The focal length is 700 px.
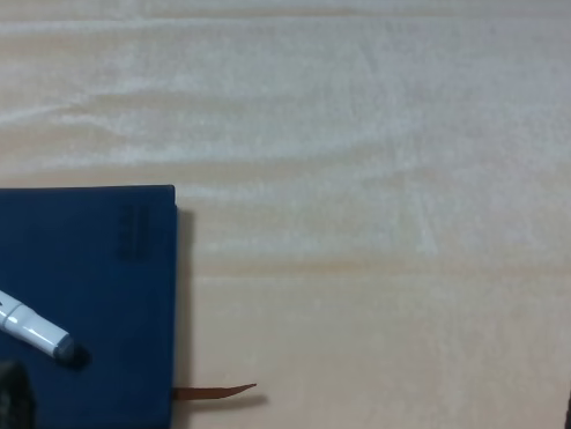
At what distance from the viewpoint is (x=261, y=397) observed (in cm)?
37.6

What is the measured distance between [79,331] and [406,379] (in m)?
0.179

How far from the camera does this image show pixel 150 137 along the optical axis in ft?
1.622

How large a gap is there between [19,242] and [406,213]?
24.1 cm

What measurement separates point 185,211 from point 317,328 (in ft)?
0.388

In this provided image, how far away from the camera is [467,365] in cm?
39.6

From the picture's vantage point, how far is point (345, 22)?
0.593m

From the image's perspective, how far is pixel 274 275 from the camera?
0.426m

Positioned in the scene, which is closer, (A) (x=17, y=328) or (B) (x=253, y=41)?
(A) (x=17, y=328)

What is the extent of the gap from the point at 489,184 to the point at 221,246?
19.1 centimetres

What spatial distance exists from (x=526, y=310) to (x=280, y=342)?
0.490ft

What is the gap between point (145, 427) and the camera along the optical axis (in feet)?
1.152

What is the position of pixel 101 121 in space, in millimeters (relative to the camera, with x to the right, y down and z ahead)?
(-131, -66, 501)

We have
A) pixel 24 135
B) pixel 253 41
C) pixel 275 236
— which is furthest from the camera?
pixel 253 41

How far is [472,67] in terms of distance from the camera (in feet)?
1.860

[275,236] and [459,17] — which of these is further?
[459,17]

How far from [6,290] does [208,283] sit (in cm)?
11.2

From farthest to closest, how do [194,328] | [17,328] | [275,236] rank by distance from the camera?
[275,236] > [194,328] > [17,328]

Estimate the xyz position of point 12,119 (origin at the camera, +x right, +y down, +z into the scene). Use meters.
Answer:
(-0.191, -0.066, 0.496)

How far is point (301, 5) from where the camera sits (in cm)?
60.4

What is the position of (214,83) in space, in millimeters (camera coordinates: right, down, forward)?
(-54, -99, 535)

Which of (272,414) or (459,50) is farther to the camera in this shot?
(459,50)

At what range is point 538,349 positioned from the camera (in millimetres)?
406
